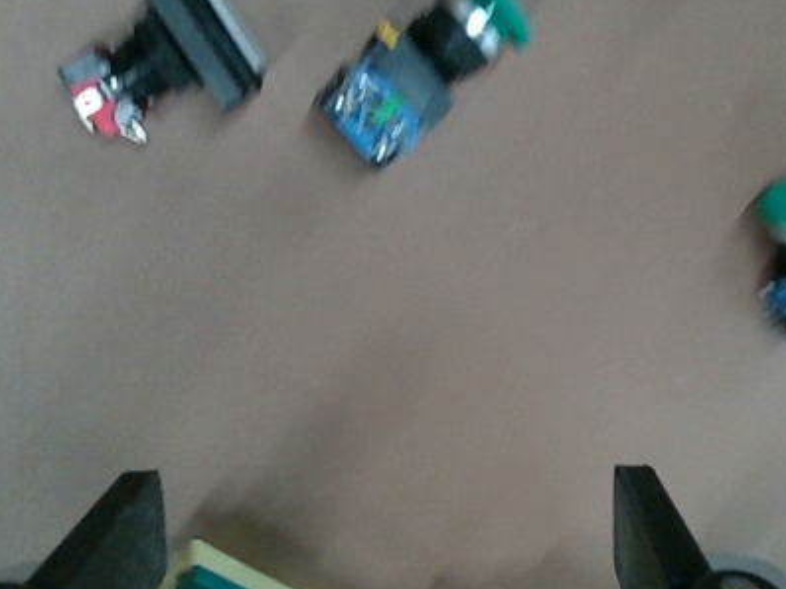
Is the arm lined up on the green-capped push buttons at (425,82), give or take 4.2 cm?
No.
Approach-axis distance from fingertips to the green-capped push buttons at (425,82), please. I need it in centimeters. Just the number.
12.2
